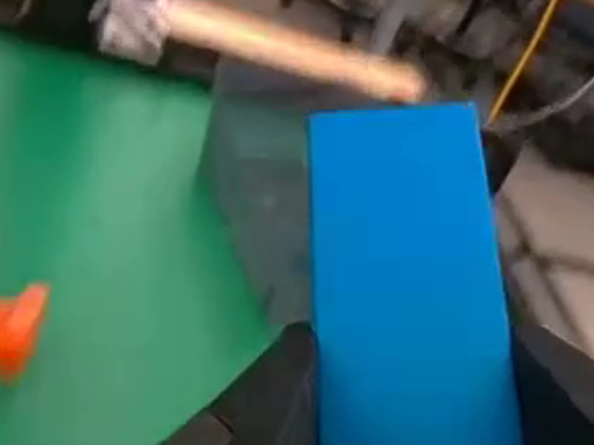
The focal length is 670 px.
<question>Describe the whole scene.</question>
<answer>A plain blue rectangular block is in the foreground, close to the camera, with dark gripper parts around its lower end. Behind it is a green surface with an orange-red object at the left edge. A light wooden-looking stick and a blurry clutter of dark items and cables are at the top.</answer>
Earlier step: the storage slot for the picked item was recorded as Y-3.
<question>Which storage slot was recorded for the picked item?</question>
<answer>The recorded storage slot was Y-3.</answer>
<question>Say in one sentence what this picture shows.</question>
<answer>A blue block is seen up close between dark gripper parts, with a green surface and blurry clutter behind it.</answer>
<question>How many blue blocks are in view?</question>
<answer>There is one blue block.</answer>
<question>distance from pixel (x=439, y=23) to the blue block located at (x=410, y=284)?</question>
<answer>approx. 360.6 cm</answer>
